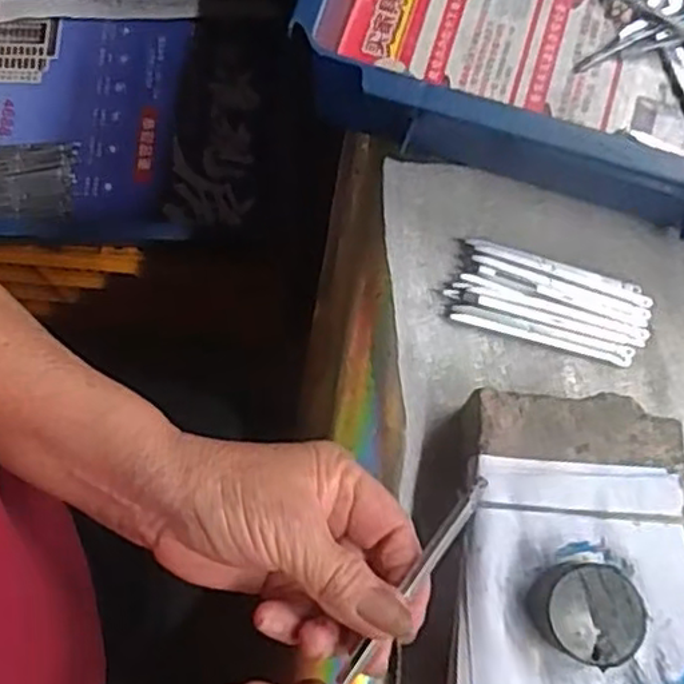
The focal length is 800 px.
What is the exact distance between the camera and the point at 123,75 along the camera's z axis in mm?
719

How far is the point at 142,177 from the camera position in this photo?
0.698 m

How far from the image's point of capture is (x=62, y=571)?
346mm

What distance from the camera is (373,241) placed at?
0.437 m

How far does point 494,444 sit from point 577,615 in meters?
0.075

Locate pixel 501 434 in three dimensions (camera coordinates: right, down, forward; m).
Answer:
(0.068, 0.040, 0.376)

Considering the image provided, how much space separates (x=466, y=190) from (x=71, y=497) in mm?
257

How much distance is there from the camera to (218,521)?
0.293 metres

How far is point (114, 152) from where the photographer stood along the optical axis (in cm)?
70.0

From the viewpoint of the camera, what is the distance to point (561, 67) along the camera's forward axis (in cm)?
45.1

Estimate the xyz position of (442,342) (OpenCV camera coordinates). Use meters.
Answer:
(0.047, -0.001, 0.420)

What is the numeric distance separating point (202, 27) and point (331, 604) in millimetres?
601

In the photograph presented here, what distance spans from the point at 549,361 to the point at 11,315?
0.863 ft

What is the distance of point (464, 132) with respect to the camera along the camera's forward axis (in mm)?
387

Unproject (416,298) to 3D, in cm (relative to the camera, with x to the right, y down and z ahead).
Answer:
(3.5, -2.4, 42.2)

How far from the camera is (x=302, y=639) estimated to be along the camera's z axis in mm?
305
